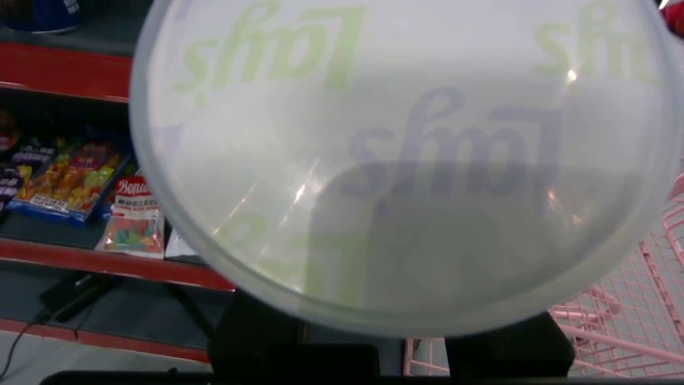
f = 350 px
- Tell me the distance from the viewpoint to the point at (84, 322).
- 95.7 cm
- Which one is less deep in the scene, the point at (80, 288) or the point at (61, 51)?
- the point at (61, 51)
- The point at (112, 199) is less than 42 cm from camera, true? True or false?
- false
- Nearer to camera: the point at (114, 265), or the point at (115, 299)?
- the point at (114, 265)
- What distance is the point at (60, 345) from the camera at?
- 97.7 cm
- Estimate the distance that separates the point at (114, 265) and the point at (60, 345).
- 56.1 cm
